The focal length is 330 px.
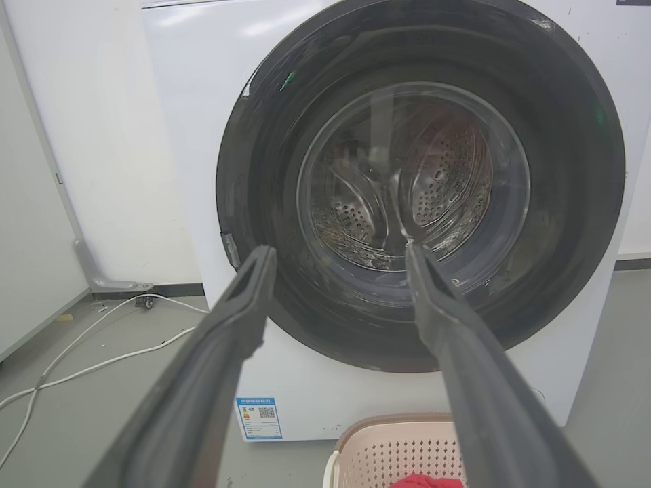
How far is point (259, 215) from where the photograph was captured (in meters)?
0.434

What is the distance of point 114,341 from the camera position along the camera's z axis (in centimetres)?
102.9

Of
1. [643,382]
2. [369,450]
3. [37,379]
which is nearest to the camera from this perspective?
[369,450]

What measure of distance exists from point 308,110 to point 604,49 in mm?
351

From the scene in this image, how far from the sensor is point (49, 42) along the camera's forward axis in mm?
908

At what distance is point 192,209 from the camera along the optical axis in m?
0.459

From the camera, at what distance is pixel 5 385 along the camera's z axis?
0.899 meters

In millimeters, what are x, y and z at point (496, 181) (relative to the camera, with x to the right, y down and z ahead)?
(244, -90, 458)

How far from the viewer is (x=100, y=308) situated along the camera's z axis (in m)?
1.201

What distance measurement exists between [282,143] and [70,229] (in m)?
1.058

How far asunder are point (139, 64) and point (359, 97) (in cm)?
83.3

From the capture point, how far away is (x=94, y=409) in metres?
0.799

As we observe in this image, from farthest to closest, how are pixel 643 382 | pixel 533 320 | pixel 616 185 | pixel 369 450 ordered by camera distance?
1. pixel 643 382
2. pixel 369 450
3. pixel 533 320
4. pixel 616 185

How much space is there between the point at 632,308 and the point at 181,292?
1.450m

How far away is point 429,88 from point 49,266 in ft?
3.886

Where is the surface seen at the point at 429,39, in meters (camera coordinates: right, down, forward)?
(0.108, -0.214, 0.333)

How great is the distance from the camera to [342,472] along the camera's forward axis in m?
0.475

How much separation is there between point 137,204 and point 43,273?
32.6 cm

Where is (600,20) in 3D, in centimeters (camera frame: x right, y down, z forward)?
(30.9, -25.3, 33.5)

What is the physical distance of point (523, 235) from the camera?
426 mm

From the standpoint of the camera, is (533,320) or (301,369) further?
(301,369)

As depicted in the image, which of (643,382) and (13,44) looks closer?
(643,382)

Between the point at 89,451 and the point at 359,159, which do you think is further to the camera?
the point at 89,451
